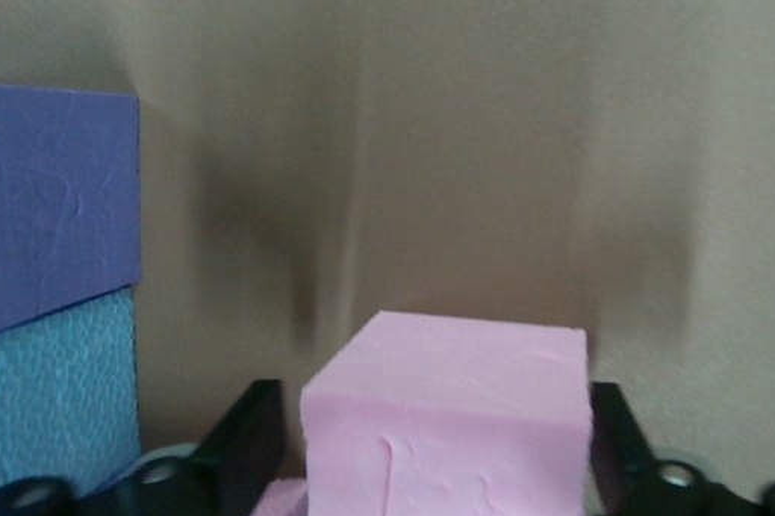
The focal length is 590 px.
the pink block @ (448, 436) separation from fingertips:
4.9 cm
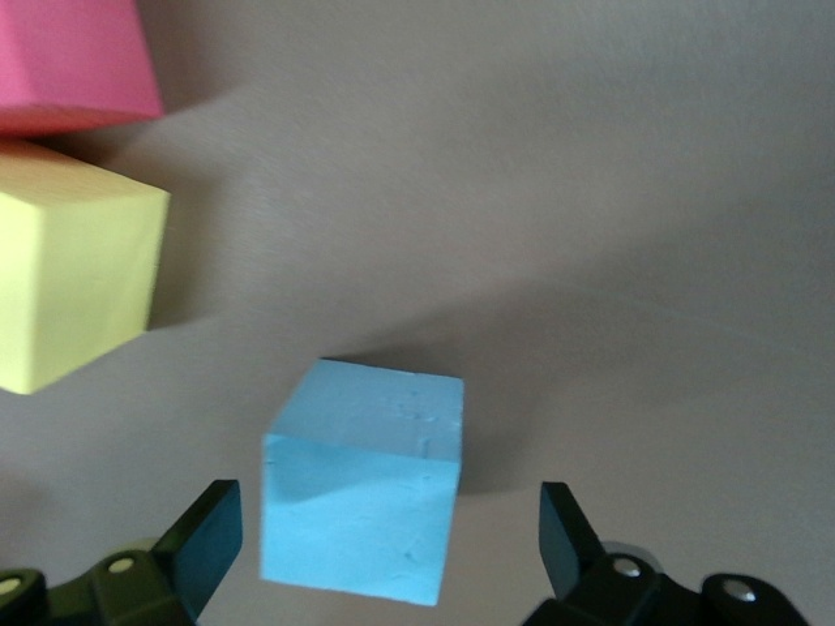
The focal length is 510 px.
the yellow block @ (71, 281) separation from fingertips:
12.4 cm
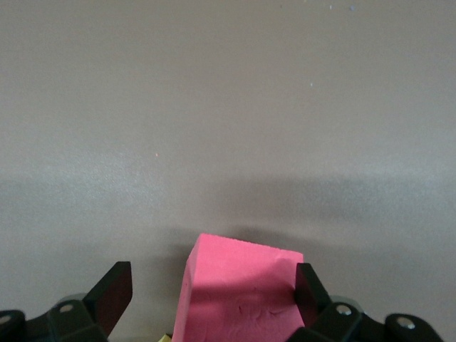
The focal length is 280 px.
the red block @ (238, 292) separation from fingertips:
2.5 cm
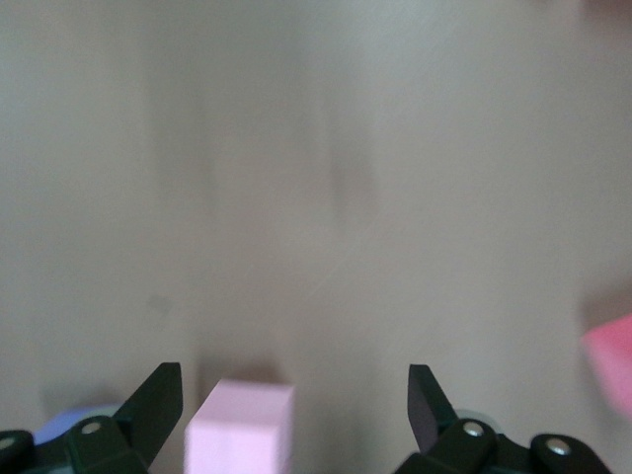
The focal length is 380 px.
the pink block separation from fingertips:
12.3 cm
